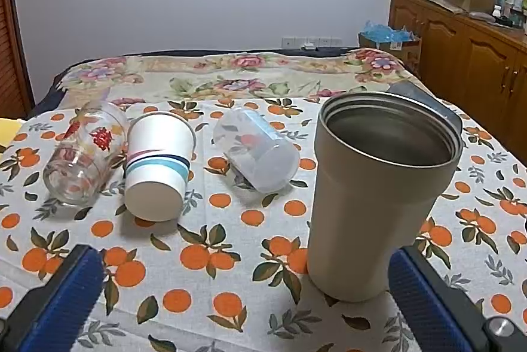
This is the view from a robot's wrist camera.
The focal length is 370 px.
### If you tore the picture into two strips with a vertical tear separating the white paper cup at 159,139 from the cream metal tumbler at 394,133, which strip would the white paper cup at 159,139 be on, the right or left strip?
left

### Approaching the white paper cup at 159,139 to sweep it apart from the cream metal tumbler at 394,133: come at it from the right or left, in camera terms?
right

